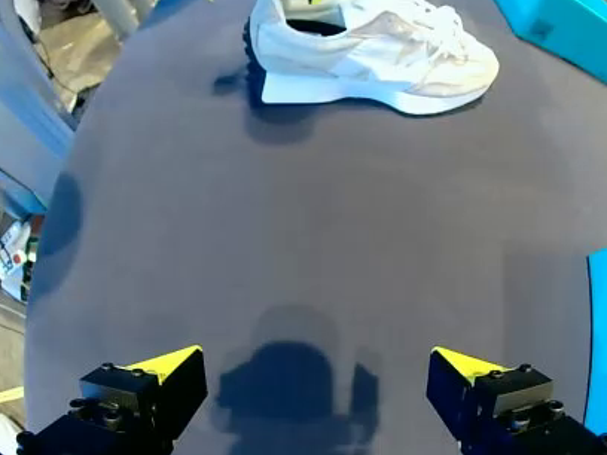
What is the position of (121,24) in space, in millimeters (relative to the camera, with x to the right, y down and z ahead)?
(-1010, -1118, 1232)

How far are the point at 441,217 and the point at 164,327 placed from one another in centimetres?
26.8

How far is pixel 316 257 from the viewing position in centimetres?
26.1

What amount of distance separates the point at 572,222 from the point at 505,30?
0.375 m

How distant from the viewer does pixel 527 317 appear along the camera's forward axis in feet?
0.794

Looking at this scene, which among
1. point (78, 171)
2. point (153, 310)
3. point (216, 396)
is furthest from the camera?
point (78, 171)

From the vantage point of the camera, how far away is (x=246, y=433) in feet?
0.697

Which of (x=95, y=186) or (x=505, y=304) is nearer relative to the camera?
(x=505, y=304)

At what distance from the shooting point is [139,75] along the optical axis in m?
0.337

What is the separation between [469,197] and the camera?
0.924ft

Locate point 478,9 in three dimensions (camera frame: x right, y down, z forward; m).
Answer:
(0.319, -0.415, 0.412)

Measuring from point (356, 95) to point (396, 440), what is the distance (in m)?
0.329

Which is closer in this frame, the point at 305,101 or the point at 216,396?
the point at 216,396

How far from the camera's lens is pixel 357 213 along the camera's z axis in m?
0.275

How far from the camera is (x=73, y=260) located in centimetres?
25.7

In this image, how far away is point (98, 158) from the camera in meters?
0.295

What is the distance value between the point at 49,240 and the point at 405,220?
0.375 metres

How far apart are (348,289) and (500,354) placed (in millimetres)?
161

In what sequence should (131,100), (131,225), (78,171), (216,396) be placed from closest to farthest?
(216,396) < (131,225) < (78,171) < (131,100)

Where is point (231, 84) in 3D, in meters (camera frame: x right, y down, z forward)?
(-0.083, -0.164, 0.325)

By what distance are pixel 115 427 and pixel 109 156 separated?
0.321m

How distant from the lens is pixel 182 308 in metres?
0.246
